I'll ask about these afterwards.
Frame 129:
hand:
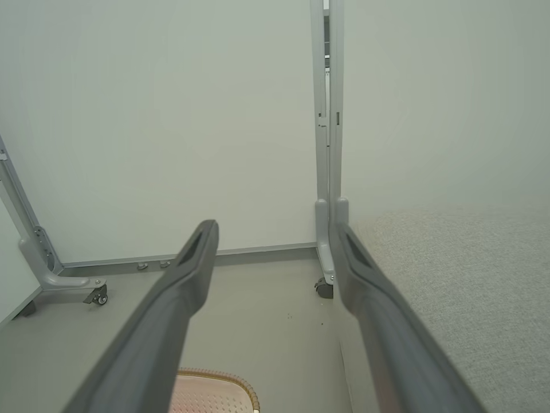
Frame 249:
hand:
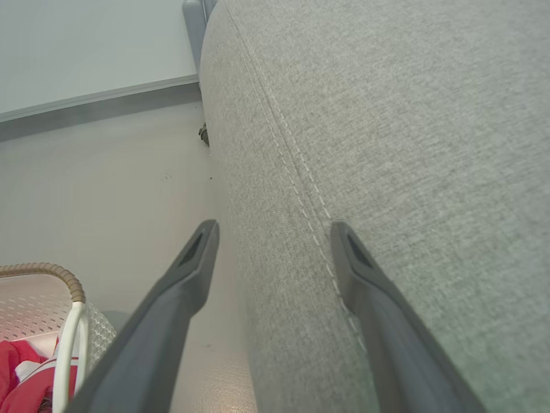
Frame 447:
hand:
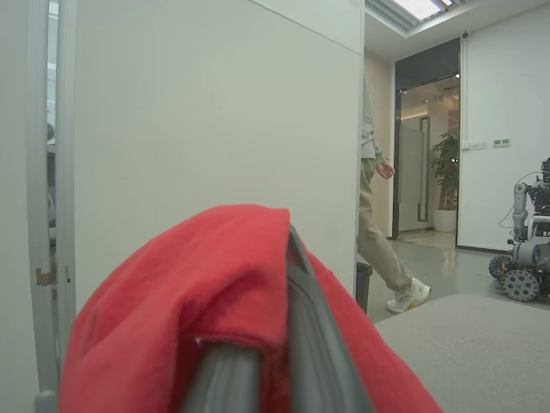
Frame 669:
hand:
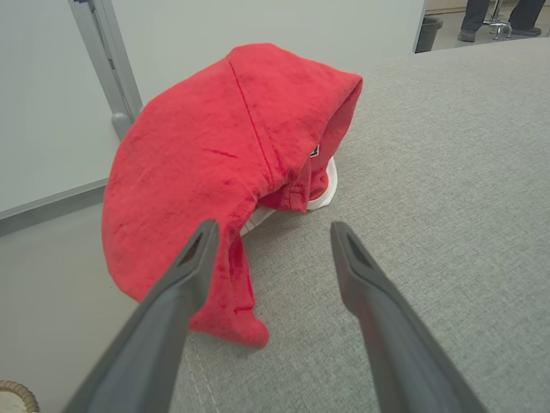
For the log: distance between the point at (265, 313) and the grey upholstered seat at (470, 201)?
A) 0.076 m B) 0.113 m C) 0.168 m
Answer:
C
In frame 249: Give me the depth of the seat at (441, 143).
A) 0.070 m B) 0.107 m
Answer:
B
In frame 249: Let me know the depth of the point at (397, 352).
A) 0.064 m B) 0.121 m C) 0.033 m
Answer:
A
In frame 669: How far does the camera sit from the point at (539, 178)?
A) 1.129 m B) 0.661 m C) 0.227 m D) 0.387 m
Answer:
C
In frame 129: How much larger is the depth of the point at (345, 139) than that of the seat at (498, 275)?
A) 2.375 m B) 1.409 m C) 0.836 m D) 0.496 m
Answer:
D
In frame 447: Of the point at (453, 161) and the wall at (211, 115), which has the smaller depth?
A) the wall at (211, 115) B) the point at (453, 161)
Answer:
A
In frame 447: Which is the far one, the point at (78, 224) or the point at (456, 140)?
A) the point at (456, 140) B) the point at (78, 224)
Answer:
A
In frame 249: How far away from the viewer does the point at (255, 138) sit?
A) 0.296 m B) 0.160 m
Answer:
B
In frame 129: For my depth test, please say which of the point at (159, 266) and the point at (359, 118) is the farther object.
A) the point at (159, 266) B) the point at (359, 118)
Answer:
A
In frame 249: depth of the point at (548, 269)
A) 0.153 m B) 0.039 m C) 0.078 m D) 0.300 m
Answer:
C
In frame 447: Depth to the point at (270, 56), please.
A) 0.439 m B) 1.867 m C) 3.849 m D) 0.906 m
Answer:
D
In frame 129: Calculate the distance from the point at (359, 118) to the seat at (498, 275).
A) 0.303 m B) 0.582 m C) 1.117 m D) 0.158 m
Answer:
B
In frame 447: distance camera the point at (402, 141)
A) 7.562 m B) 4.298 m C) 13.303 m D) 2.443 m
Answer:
B
